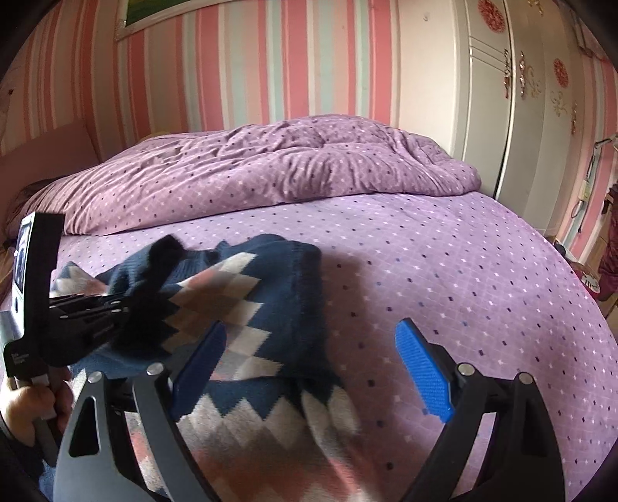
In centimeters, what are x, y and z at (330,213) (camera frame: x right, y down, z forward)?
(5.0, -9.4, 54.5)

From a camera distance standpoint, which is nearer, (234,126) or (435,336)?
(435,336)

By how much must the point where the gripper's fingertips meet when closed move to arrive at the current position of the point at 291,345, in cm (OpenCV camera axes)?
(-1.9, 5.5, 9.8)

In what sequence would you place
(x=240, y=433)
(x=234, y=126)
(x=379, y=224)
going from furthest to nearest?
(x=234, y=126) → (x=379, y=224) → (x=240, y=433)

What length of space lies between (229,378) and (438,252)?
1.312ft

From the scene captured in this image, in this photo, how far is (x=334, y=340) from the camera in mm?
282

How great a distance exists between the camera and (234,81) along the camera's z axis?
3.599 ft

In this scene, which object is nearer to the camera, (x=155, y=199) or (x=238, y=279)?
(x=238, y=279)

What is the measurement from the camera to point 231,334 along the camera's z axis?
10.11 inches

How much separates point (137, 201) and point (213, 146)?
0.284 meters

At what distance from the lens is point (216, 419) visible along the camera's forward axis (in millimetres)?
188

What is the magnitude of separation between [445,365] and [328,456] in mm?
152

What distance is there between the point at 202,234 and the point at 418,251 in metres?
0.448

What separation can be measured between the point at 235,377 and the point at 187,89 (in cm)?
158.0

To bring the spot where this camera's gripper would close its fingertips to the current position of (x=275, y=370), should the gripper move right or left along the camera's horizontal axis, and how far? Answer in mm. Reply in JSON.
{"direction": "left", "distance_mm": 34}

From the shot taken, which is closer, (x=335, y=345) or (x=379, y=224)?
(x=335, y=345)

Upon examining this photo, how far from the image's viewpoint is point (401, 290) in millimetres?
338

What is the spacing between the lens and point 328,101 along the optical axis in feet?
4.051

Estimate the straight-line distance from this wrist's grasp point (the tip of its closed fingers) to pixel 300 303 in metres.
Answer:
0.136

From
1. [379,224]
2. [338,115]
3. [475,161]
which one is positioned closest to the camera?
[379,224]

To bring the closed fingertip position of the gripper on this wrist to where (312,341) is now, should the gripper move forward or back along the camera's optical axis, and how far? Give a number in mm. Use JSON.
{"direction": "forward", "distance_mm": 103}

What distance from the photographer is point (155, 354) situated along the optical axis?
233mm

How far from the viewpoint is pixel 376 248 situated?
1.396ft

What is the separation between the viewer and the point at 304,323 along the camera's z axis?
0.249m

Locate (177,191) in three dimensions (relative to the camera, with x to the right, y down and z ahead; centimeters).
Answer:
(-32.8, -15.7, 51.7)

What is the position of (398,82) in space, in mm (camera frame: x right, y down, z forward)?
(568, -1094, 1146)

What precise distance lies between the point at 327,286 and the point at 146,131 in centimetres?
164.5
